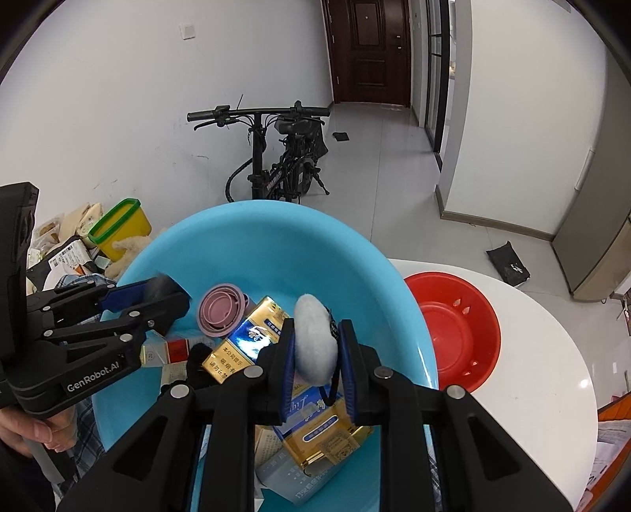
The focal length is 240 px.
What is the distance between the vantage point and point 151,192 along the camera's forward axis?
0.78m

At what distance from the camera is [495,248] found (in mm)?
1222

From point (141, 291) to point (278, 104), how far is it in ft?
6.59

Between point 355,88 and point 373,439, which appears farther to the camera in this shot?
point 355,88

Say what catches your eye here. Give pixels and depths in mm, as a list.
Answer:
- white puff (316,339): 104 mm
- blue basin (276,244): 211 mm

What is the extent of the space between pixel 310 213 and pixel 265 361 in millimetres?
126

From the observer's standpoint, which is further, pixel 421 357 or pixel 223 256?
pixel 223 256

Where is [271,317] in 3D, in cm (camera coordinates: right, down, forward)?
(-3.6, 4.6, 20.2)

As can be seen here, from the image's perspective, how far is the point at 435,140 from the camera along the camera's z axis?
1940 mm

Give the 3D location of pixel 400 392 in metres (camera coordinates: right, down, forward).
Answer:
(0.027, 0.040, 0.064)

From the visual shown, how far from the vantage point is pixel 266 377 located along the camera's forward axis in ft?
0.24

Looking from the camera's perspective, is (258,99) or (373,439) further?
(258,99)

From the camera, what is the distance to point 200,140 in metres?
0.98

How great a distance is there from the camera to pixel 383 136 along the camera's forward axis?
2297 millimetres

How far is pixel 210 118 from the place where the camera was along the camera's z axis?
0.66m

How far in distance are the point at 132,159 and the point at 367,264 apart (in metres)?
0.94

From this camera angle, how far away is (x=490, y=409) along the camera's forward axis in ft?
0.63

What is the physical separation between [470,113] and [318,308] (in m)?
1.32
